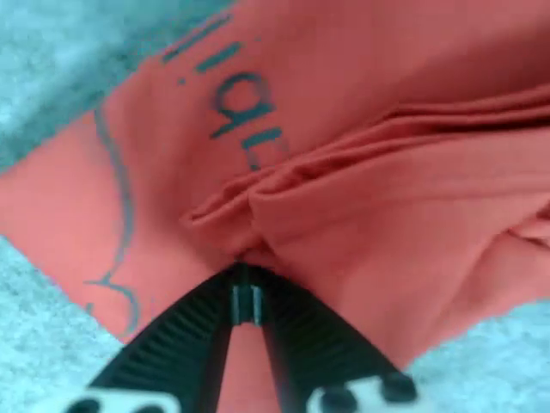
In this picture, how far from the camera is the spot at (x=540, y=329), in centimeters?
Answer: roughly 16.2 cm
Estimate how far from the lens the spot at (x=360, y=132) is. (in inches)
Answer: roughly 4.4 in
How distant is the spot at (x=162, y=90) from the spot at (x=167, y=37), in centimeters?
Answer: roughly 1.6 cm
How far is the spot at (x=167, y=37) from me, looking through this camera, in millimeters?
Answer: roughly 116 mm
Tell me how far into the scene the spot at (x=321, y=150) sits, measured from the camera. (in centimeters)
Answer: roughly 11.5 cm
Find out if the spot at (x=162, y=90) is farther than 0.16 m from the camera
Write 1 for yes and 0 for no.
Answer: 0
